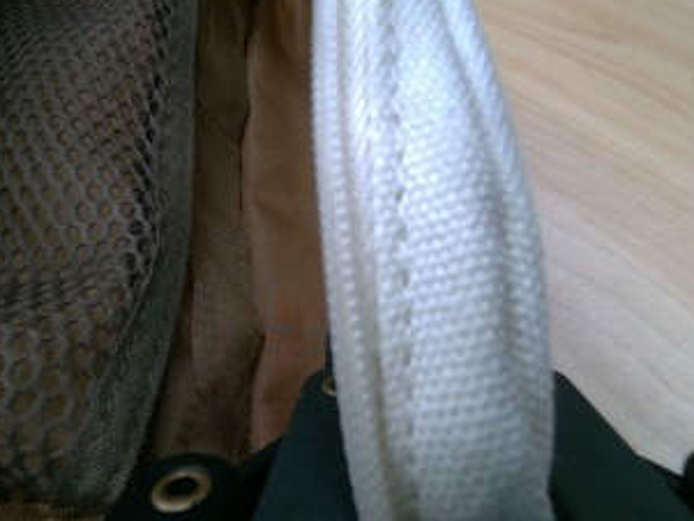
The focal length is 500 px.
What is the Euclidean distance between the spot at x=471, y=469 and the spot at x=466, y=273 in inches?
~0.9 inches

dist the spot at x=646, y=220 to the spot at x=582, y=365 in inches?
Around 2.8 inches, point to point.

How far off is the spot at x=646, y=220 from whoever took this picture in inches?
The spot at x=646, y=220 sits about 7.9 inches away.

